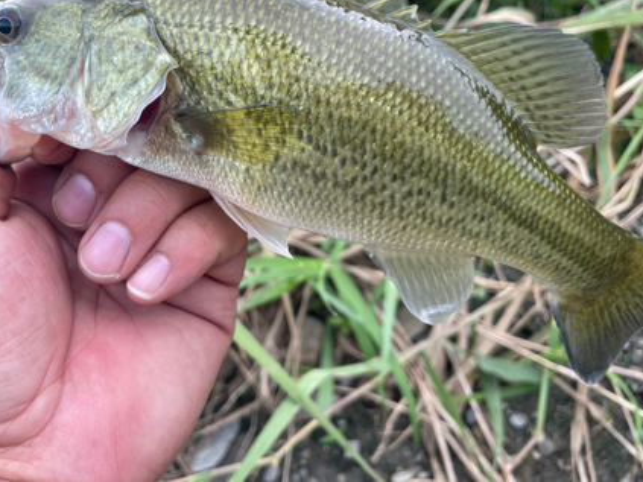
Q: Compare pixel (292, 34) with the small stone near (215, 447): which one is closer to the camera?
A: pixel (292, 34)
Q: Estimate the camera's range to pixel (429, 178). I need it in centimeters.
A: 27.5 cm
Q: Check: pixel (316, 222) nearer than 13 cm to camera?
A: no
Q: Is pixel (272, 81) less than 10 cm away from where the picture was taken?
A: no
